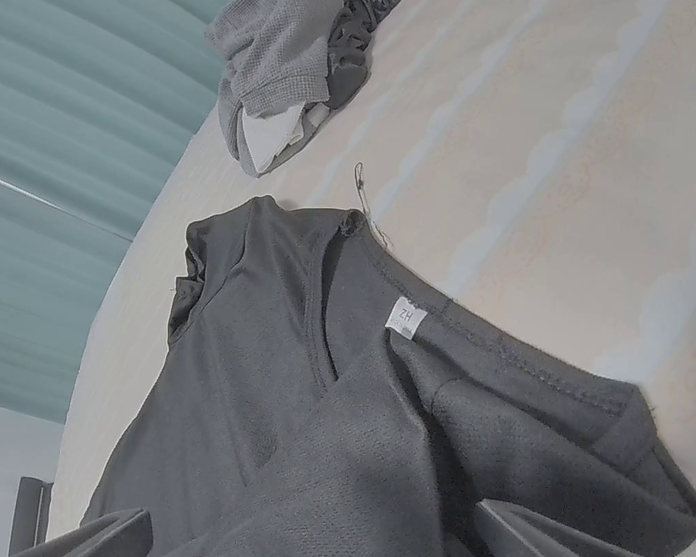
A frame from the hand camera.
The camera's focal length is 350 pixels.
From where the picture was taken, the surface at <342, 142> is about 0.283 m away.
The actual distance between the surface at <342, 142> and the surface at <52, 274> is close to 1.791 m.
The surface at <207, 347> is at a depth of 0.287 m.
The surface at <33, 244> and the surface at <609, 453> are 1.940 m apart.
